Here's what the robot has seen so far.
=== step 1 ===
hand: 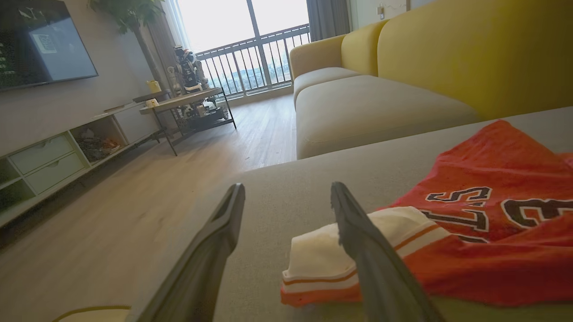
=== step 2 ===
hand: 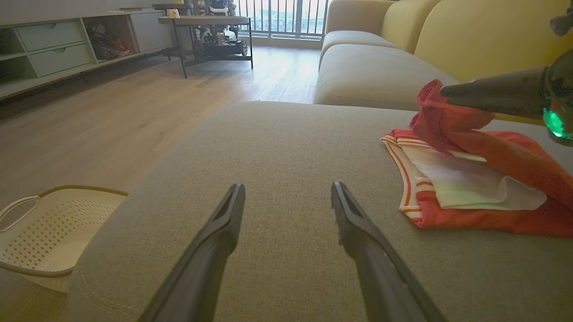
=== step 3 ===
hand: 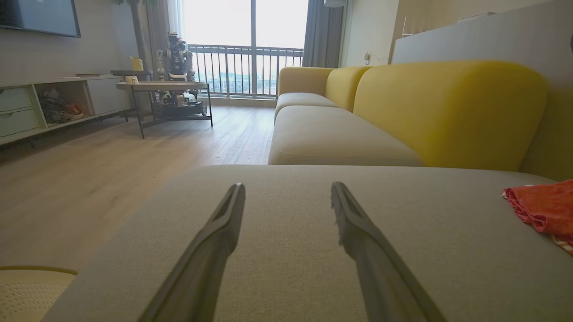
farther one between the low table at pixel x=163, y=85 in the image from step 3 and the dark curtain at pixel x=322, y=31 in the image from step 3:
dark curtain
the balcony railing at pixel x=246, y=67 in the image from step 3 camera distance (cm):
385
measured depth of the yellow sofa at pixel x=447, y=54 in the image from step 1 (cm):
79
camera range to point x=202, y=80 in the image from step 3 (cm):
388
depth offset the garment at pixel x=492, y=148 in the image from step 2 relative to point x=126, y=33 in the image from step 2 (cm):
-171
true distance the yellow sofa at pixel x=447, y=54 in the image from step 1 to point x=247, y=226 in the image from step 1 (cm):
95
